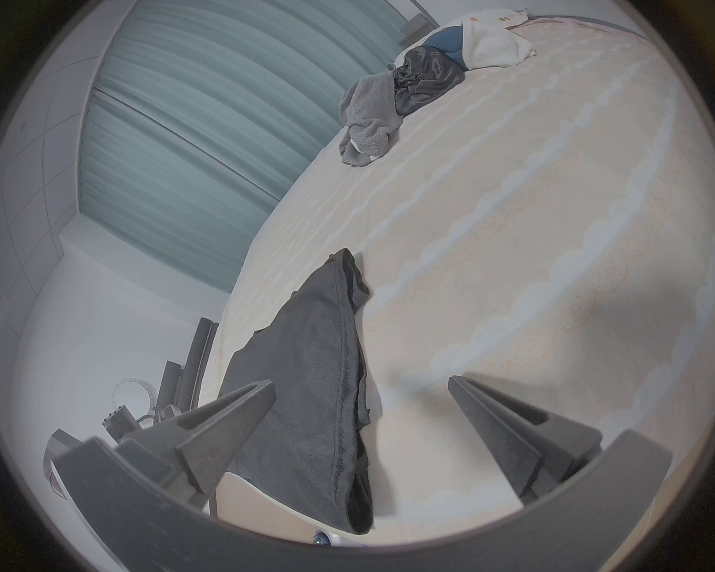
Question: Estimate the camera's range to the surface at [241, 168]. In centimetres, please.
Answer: The camera is 123.7 cm from the surface at [241, 168].

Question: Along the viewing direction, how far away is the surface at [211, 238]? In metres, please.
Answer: The surface at [211, 238] sits about 1.675 m away.

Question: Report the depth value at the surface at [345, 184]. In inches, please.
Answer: I'd say 14.0 in.

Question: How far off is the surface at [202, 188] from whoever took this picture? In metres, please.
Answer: About 1.282 m from the camera.

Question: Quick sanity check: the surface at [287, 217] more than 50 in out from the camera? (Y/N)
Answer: N

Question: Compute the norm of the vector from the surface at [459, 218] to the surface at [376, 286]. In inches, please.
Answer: It's about 3.6 in.

